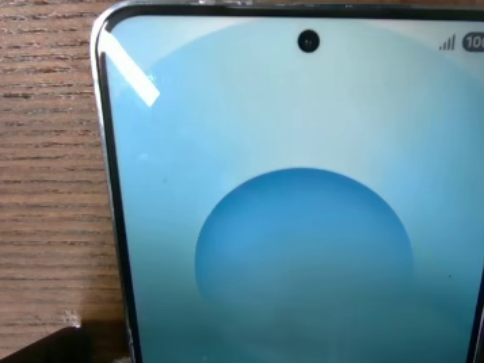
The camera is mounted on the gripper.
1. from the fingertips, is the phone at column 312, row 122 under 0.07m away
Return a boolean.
true
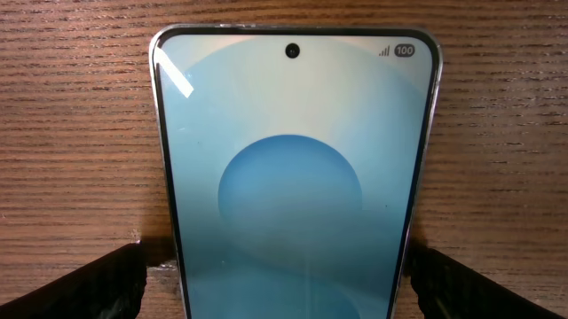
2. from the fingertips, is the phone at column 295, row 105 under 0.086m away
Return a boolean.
true
